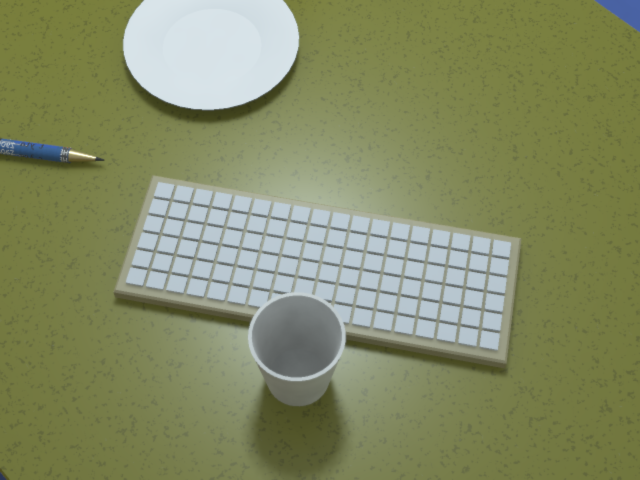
What is the distance between the camera and the cup at (297,346)?
~954 millimeters.

Let me know the depth of the surface at (353,22).
~1154 millimeters.

From where the camera sits, does the plate at (210,49) lie nearer than the surface at (359,301)? (Y/N)
N.

Depth reading at the keyboard at (327,259)?
~988 millimeters.

